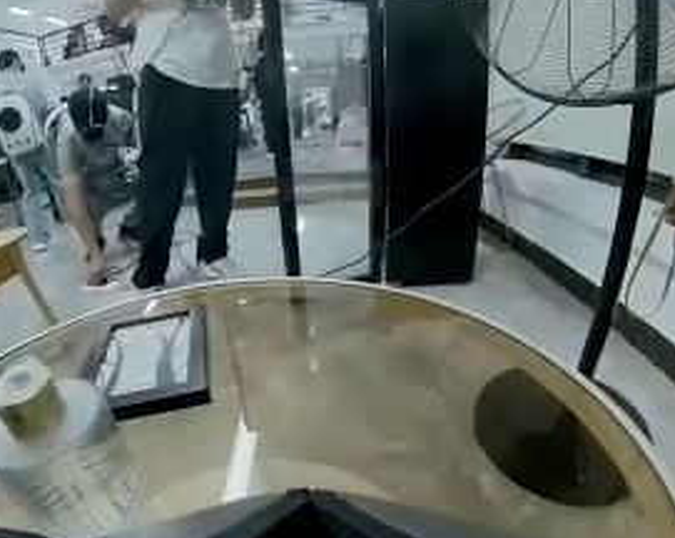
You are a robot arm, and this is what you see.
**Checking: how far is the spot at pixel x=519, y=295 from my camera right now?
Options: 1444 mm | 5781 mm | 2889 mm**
1444 mm

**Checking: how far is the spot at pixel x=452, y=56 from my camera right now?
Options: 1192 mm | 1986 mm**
1192 mm

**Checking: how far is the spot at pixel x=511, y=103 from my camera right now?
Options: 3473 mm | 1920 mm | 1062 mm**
1920 mm

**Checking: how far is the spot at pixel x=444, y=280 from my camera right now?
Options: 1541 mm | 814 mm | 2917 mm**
1541 mm

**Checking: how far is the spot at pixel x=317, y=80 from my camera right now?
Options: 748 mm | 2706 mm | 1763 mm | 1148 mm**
1148 mm

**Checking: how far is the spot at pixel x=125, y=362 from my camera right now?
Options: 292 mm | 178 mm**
292 mm

